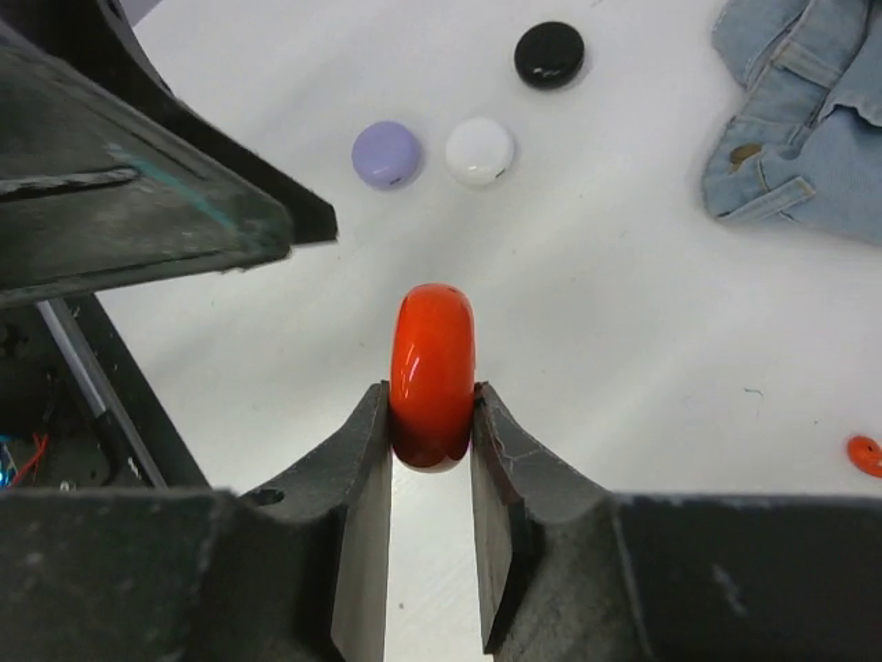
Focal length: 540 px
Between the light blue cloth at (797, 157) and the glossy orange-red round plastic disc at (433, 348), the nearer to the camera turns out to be the glossy orange-red round plastic disc.
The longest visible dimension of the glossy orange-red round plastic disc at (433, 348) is 2 inches.
